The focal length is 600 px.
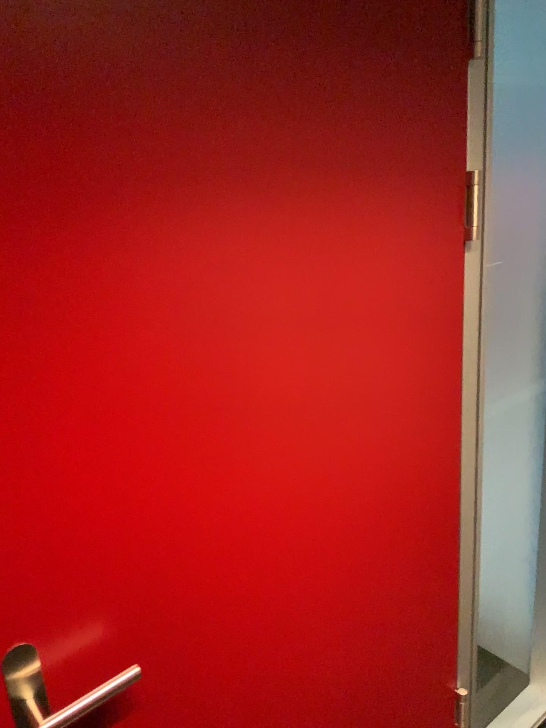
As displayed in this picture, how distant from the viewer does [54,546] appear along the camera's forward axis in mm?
708

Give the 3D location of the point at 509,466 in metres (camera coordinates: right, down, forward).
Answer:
(0.72, 0.33, 1.83)

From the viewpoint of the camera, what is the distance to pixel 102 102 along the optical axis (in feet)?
2.14

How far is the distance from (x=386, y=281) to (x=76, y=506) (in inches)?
23.3

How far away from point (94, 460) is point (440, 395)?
694 mm

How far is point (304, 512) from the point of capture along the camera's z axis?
0.97 m

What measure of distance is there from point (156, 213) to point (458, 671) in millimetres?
1259

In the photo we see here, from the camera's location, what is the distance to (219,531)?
2.84ft

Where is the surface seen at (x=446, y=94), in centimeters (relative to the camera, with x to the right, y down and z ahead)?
(29, -44, 101)

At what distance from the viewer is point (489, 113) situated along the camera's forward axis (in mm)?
1230

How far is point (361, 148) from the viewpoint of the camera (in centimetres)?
91

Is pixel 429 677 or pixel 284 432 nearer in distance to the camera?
pixel 284 432

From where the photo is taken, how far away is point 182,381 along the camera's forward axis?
0.78 meters

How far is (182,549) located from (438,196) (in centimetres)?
71

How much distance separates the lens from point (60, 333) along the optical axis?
2.20 ft

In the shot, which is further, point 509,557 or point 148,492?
point 509,557

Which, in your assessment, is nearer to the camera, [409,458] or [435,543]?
[409,458]

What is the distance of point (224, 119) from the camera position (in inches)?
29.6

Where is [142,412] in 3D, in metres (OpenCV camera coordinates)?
(-0.16, 0.07, 0.75)

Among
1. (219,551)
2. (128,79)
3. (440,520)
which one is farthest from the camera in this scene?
(440,520)

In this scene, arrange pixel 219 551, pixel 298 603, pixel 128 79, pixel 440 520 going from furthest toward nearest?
pixel 440 520 > pixel 298 603 > pixel 219 551 > pixel 128 79

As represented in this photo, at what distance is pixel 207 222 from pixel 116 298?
0.16m

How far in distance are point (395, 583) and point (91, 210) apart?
90 centimetres
